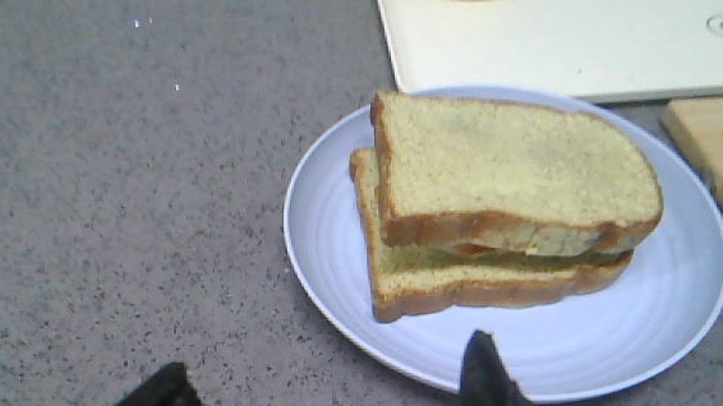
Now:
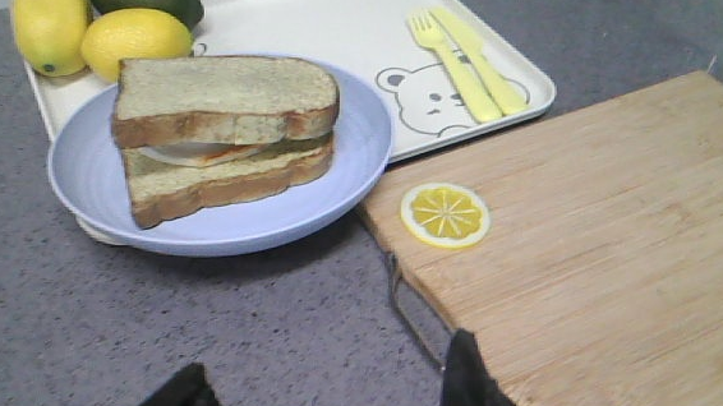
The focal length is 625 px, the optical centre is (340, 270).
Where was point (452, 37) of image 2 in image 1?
out of view
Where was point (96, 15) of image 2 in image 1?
out of view
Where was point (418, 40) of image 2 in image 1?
out of view
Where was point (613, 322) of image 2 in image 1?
out of view
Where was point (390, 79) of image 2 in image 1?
[722, 19]
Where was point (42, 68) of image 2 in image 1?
out of view
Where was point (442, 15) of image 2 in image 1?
out of view
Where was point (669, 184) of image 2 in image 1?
out of view
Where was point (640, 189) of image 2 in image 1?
out of view
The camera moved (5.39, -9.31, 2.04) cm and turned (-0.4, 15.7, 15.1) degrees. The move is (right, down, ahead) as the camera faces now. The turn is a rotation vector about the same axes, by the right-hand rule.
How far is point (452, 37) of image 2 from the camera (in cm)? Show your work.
Match in image 1: out of view, so can't triangulate
Depth ≈ 56.2 cm
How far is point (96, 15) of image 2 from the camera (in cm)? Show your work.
Match in image 1: out of view, so can't triangulate
Depth ≈ 51.1 cm
